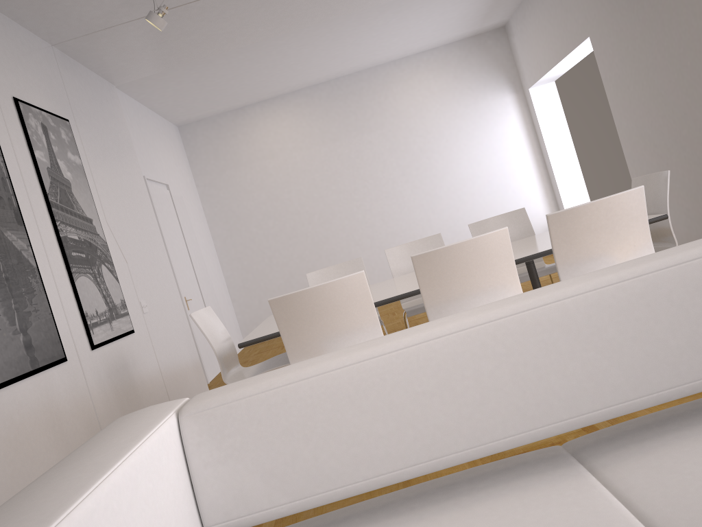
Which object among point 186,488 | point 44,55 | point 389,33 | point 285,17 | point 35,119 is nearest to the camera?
point 186,488

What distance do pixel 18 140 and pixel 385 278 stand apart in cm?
605

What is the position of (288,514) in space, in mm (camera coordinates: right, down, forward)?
(-121, 513, 1183)

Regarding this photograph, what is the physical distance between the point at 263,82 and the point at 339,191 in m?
1.95

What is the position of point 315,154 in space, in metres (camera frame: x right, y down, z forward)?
(-0.55, -1.47, 9.24)

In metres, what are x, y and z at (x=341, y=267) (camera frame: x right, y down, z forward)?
(-0.08, 0.13, 4.91)

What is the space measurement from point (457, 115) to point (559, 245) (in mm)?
6688

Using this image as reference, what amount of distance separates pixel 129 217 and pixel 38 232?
170 centimetres

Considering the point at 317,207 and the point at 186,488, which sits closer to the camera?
the point at 186,488

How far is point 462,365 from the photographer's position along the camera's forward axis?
119 cm

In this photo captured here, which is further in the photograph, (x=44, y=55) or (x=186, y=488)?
(x=44, y=55)

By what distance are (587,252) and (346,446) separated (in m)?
2.08

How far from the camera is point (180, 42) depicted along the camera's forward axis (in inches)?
225

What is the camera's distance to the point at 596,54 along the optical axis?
6.63 m

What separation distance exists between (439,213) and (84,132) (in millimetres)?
5485

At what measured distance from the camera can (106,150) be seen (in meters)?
5.51

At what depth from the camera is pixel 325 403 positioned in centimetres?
119

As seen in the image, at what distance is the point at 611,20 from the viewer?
6.11 metres

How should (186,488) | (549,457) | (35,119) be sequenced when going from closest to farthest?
(186,488) → (549,457) → (35,119)

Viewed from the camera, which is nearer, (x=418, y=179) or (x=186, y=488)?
(x=186, y=488)

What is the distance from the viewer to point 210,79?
7.55 metres

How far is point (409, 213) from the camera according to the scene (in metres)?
9.25

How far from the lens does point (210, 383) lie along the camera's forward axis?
6866mm
